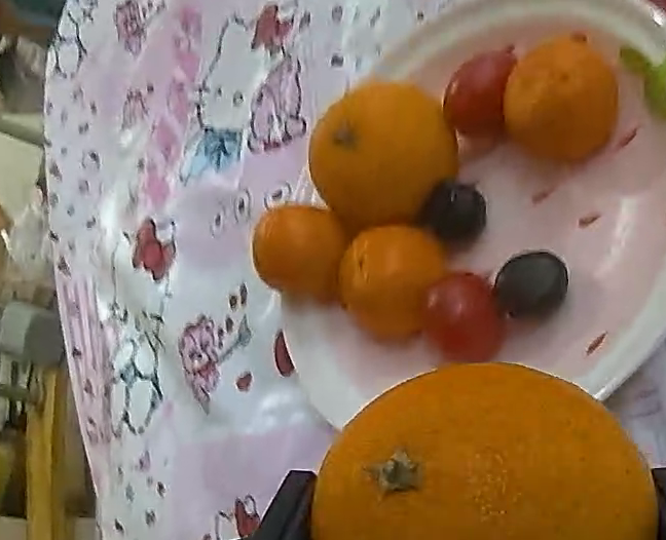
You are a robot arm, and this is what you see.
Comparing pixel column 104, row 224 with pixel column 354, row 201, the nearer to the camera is pixel column 354, row 201.
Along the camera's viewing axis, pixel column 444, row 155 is 25.0 centimetres out.
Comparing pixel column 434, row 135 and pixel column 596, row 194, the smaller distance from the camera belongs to pixel column 596, row 194.
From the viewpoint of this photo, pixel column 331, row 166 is 25.2 centimetres away.
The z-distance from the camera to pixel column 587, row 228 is 21.2 centimetres.
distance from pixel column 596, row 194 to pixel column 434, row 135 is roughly 6.9 centimetres
